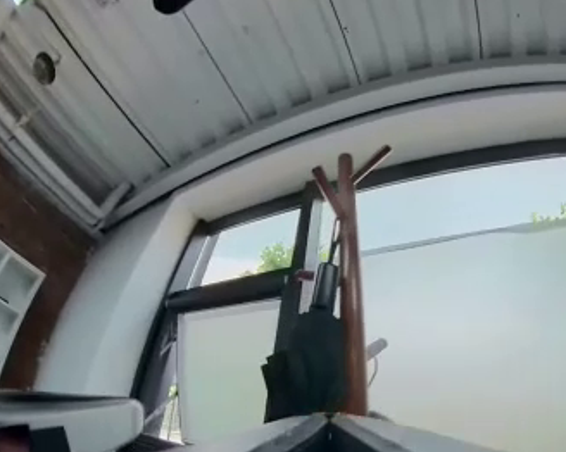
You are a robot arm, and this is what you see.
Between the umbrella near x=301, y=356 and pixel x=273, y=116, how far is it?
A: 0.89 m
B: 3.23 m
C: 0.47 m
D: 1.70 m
D
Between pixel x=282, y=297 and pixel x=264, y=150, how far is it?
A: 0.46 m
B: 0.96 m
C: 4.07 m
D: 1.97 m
B
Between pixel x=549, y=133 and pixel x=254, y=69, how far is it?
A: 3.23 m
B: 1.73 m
B
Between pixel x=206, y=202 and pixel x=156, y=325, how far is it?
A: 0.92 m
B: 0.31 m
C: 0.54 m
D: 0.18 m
A
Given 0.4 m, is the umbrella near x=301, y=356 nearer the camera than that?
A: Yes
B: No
A
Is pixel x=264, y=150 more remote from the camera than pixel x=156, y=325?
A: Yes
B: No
A
